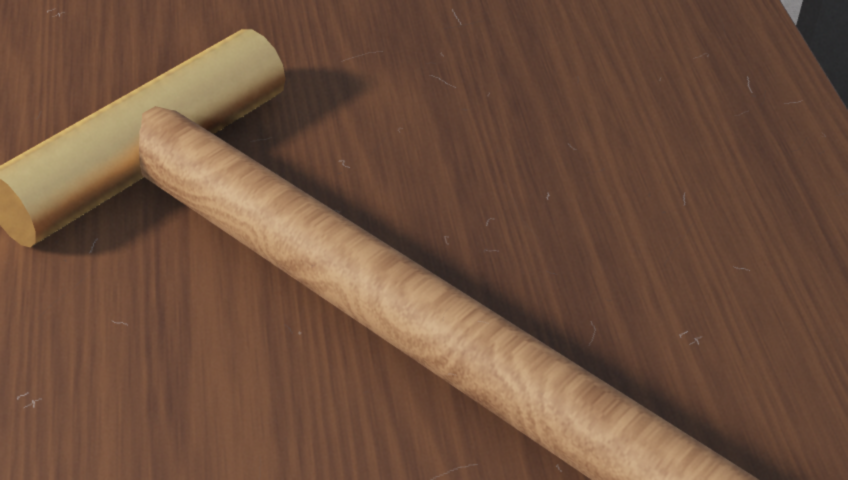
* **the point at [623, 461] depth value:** 14 inches
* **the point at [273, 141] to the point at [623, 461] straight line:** 7 inches
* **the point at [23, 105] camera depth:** 19 inches
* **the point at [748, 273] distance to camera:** 17 inches
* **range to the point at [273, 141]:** 19 inches
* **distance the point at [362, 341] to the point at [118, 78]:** 6 inches
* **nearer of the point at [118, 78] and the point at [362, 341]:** the point at [362, 341]
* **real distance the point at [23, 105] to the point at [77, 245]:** 3 inches
